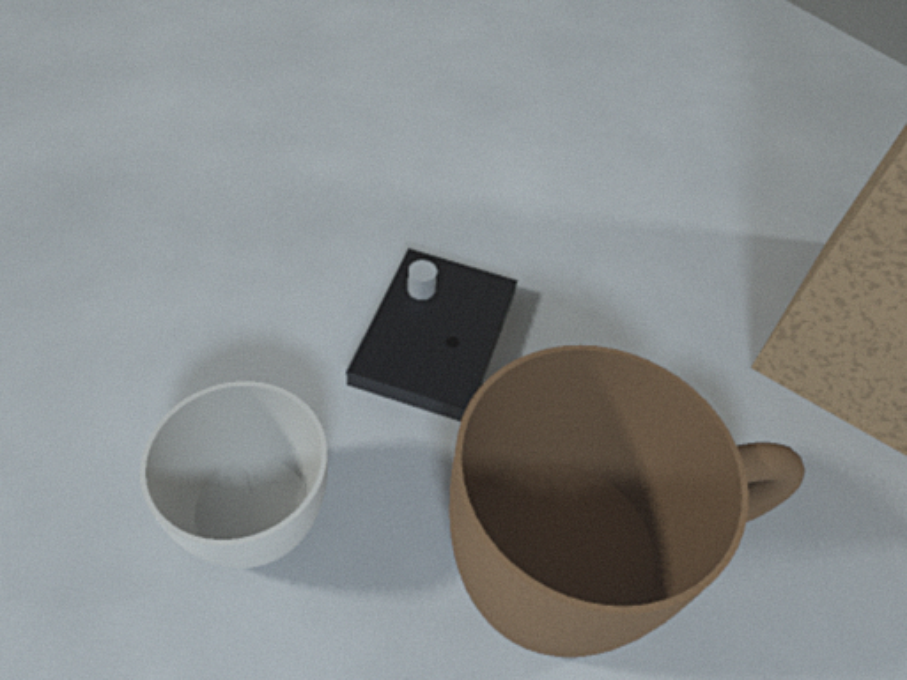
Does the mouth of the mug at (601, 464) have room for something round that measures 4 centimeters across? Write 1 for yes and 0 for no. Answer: 1
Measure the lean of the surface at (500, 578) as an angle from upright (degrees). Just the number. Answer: 0
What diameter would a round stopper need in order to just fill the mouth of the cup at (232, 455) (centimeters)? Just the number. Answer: 5
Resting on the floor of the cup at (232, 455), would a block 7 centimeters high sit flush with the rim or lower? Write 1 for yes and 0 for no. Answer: 0
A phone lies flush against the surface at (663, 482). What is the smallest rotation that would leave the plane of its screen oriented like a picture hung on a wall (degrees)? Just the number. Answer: 7
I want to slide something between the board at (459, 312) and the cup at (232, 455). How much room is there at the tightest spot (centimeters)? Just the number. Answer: 3
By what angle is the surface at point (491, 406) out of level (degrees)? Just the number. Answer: 89
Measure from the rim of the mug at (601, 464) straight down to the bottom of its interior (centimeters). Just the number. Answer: 6
